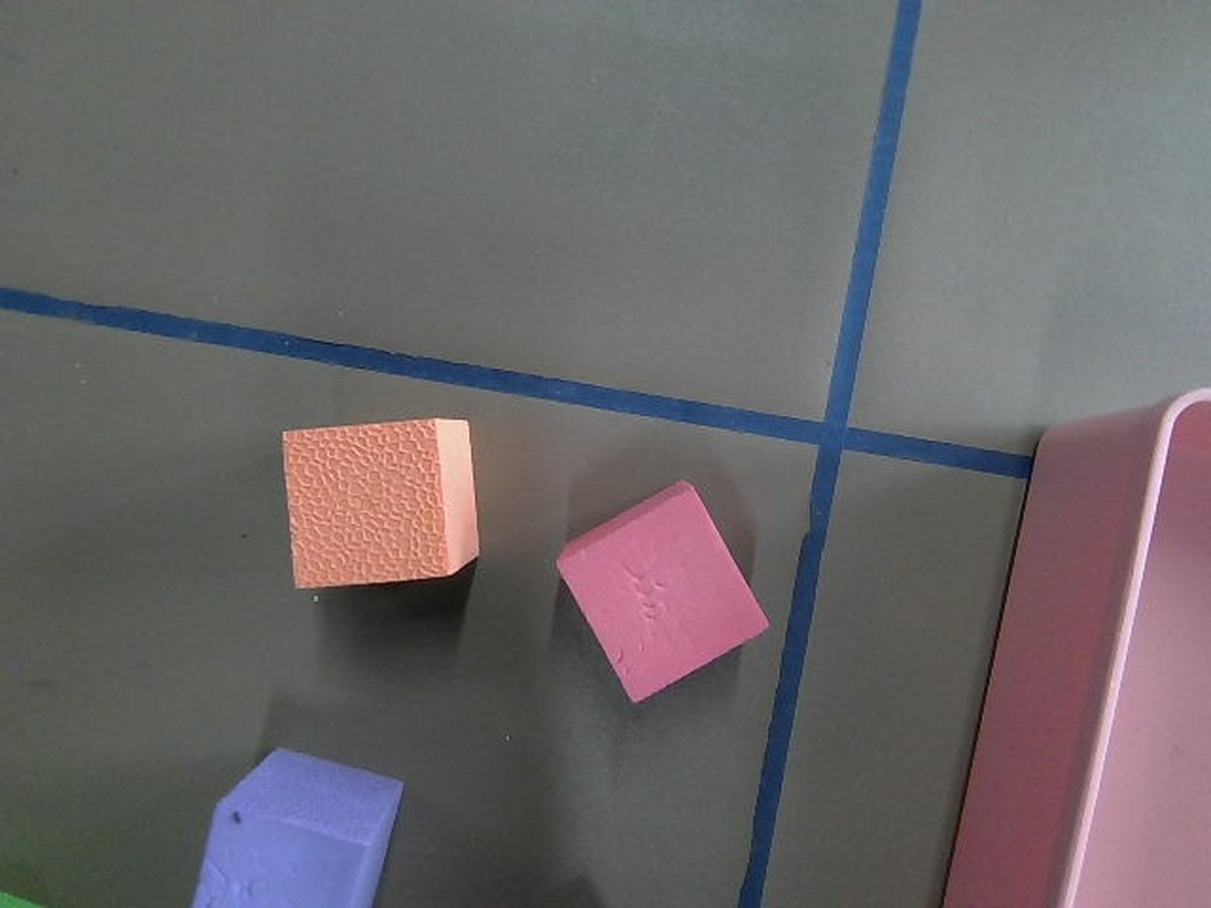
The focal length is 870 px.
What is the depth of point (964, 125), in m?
0.380
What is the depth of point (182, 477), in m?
0.393
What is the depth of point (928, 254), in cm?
38.2
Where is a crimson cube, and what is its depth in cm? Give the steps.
Position in the image: (663, 591)
Opposite edges: (593, 629), (730, 551)
Size in the image = √((730 - 593)² + (629 - 551)²) = 158 px
Physical size ≈ 5.9 cm
Depth = focal length × physical size / size in the image = 870 × 5.9 / 158 = 32.5 cm
